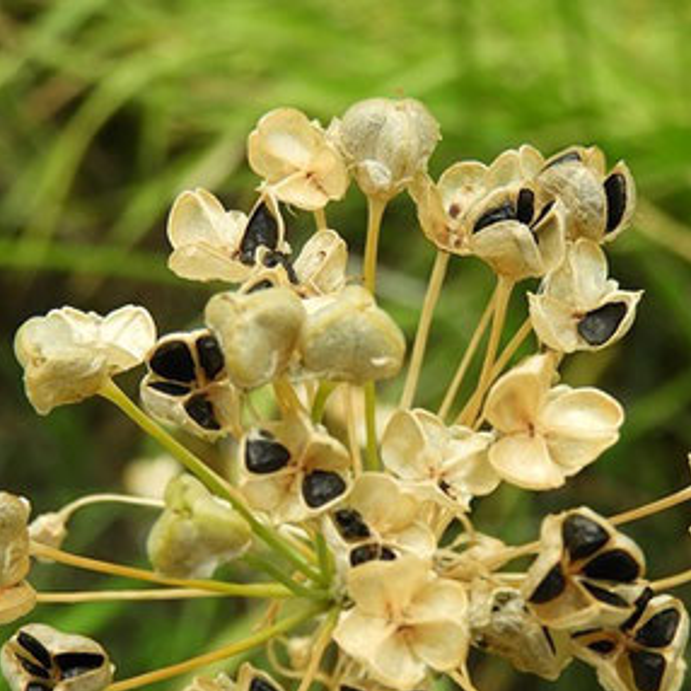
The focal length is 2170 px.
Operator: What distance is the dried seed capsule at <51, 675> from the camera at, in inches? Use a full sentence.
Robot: The dried seed capsule at <51, 675> sits 4.2 in from the camera.
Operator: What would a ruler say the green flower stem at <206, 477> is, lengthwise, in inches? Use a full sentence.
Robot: Measured end to end, the green flower stem at <206, 477> is approximately 0.5 in.
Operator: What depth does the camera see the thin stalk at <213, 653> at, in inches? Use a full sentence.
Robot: Along the camera's viewing axis, the thin stalk at <213, 653> is 4.3 in out.
